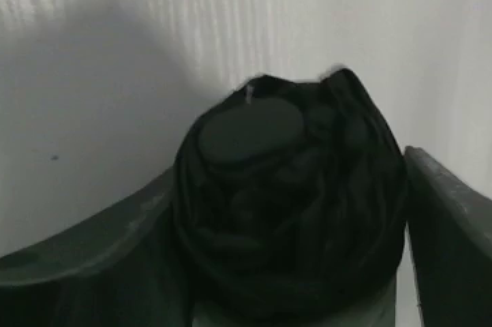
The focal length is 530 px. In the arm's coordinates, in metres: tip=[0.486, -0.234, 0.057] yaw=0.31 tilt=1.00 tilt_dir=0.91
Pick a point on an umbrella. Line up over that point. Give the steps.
Umbrella: at (282, 196)
Spot straight below the gripper: (211, 118)
Gap right in the image ≈ -0.033 m (measured in the arm's xy plane; from this camera angle, the point appears right of the landing spot)
Gap up in the image ≈ 0.013 m (measured in the arm's xy plane; from this camera angle, the point appears below the landing spot)
Image right, in the arm's axes = (cos(yaw), sin(yaw)) = (cos(0.31), sin(0.31)) = (0.952, 0.305)
Image up, in the arm's axes = (-sin(yaw), cos(yaw)) = (-0.305, 0.952)
Move = gap right · image right + gap up · image up = -0.033 · (0.952, 0.305) + 0.013 · (-0.305, 0.952) = (-0.035, 0.002) m
New position = tip + move = (0.486, -0.234) + (-0.035, 0.002) = (0.451, -0.232) m
Length of the move = √((-0.035)² + 0.002²) = 0.035 m
Lined up before the move (within 0.02 m)? 0.035 ≥ 0.02, so no
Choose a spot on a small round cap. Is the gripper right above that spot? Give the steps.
Small round cap: at (254, 130)
Spot straight below the gripper: (211, 118)
Gap right in the image ≈ -0.028 m (measured in the arm's xy plane; from this camera angle, the point appears right of the landing spot)
Gap up in the image ≈ 0.021 m (measured in the arm's xy plane; from this camera angle, the point appears below the landing spot)
Image right, in the arm's axes = (cos(yaw), sin(yaw)) = (cos(0.31), sin(0.31)) = (0.952, 0.305)
Image up, in the arm's axes = (-sin(yaw), cos(yaw)) = (-0.305, 0.952)
Move = gap right · image right + gap up · image up = -0.028 · (0.952, 0.305) + 0.021 · (-0.305, 0.952) = (-0.033, 0.011) m
New position = tip + move = (0.486, -0.234) + (-0.033, 0.011) = (0.453, -0.223) m
Length of the move = √((-0.033)² + 0.011²) = 0.035 m
Lined up (within 0.02 m)? 0.035 ≥ 0.02, so no
